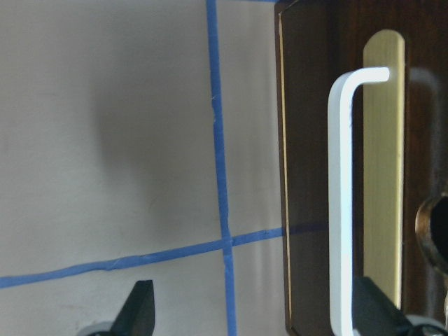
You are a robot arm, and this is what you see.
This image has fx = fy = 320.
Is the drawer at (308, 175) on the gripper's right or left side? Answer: right
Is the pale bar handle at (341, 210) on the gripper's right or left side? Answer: right
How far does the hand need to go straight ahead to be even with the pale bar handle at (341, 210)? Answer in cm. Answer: about 2.8 cm
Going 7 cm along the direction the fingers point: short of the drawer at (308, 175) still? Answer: yes
